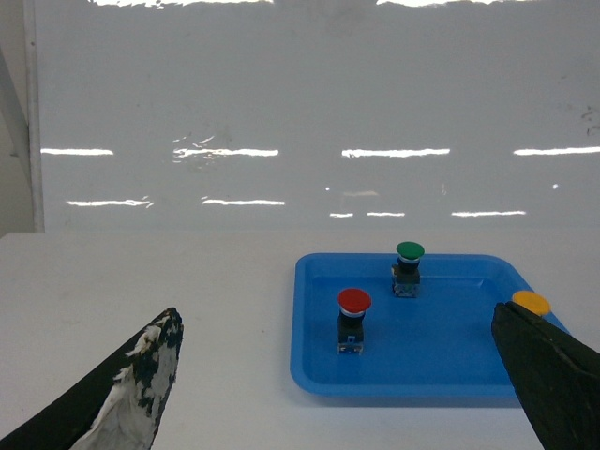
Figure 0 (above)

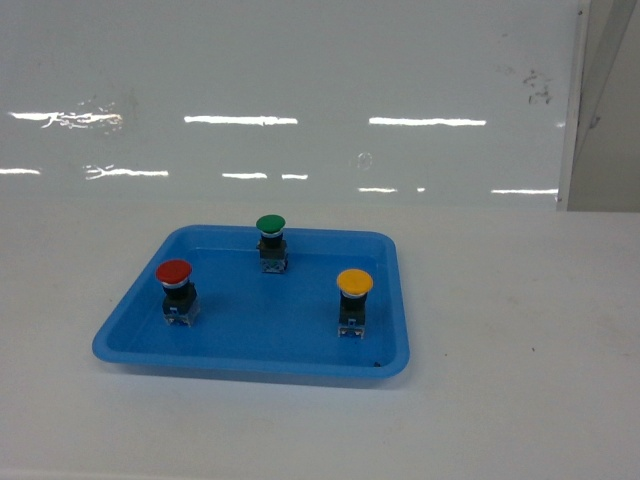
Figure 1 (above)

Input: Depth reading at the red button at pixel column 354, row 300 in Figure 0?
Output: 41.7 cm
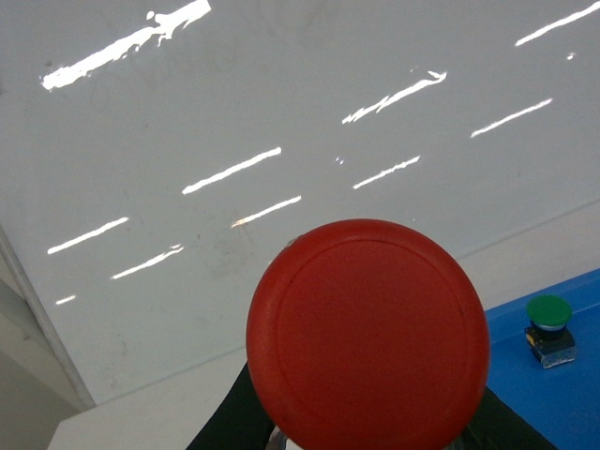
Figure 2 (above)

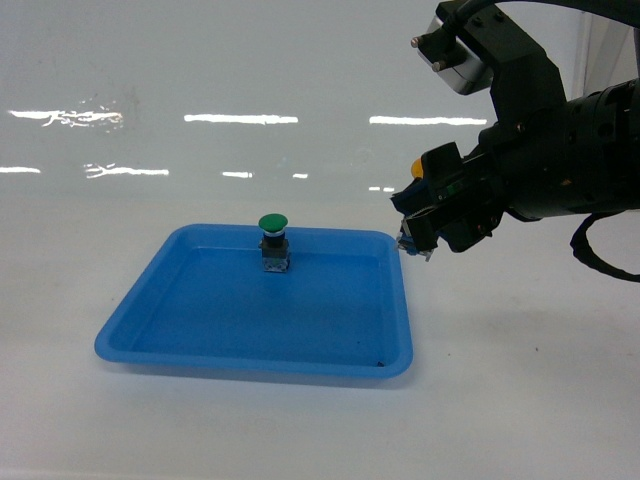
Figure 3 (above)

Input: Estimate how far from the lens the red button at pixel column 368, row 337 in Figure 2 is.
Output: 5.8 cm
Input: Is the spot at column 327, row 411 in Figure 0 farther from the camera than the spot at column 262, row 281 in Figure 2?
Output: Yes
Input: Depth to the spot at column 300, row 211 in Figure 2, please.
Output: 57.5 cm
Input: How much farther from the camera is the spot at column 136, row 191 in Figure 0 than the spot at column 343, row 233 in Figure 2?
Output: 66.6 cm
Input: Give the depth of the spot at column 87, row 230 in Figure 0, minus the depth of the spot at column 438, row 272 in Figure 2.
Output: 68.1 cm
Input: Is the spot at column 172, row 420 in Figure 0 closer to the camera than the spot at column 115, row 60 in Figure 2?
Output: Yes
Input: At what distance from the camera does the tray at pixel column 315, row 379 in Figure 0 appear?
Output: 41.1 cm
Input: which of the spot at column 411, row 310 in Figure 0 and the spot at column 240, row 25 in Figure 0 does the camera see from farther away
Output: The spot at column 240, row 25 in Figure 0
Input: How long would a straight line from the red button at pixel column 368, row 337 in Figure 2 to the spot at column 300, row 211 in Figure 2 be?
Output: 52.0 cm
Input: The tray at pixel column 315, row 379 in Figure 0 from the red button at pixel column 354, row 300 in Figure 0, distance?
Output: 9.6 cm
